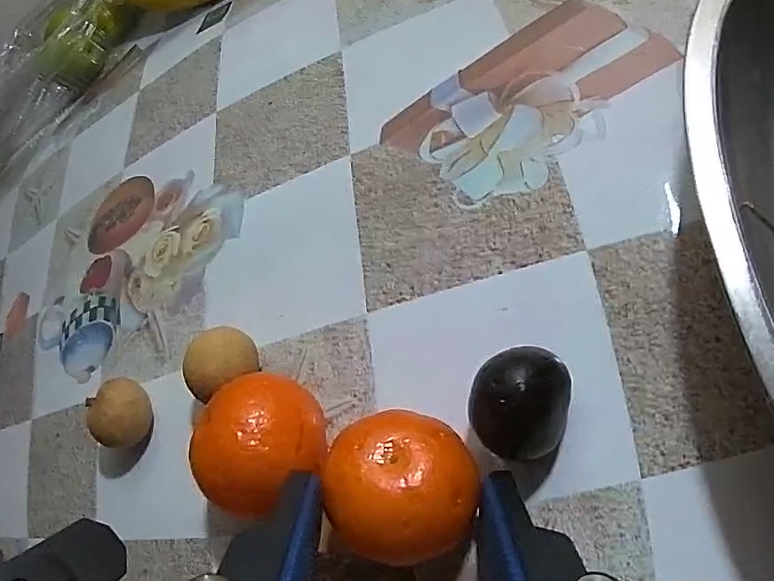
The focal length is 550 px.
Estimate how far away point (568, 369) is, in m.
0.133
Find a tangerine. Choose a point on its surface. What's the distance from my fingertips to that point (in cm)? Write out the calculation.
Where the fingertips would meet: pixel (399, 497), depth ≈ 12.9 cm
Tangerine: pixel (399, 475), depth ≈ 11.4 cm
Ahead = object depth − fingertip depth = 11.4 − 12.9 = -1.5 cm
Right of the fingertips ≈ 0.0 cm
Down from the fingertips ≈ -0.9 cm
Distance = √(ahead² + right² + down²) = √((-1.5)² + 0.0² + (-0.9)²) = 1.7 cm
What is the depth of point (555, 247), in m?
0.143
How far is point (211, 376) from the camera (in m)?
0.158
